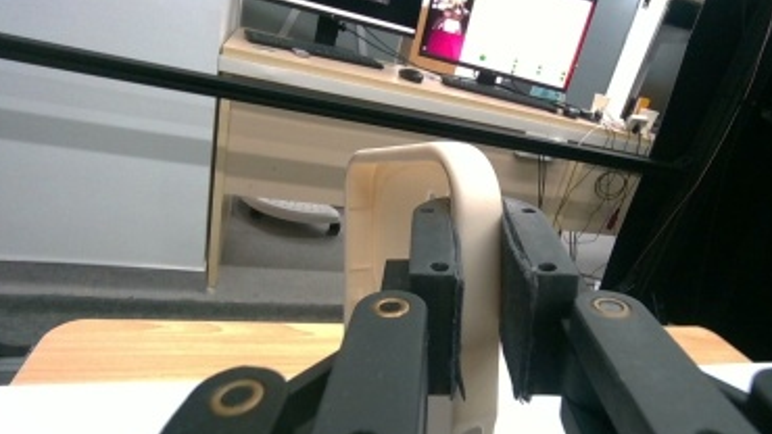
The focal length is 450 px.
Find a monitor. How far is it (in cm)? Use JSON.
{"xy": [505, 23], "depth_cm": 169.1}
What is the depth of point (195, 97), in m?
1.172
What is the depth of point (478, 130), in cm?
112.0
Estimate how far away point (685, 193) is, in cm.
137.0
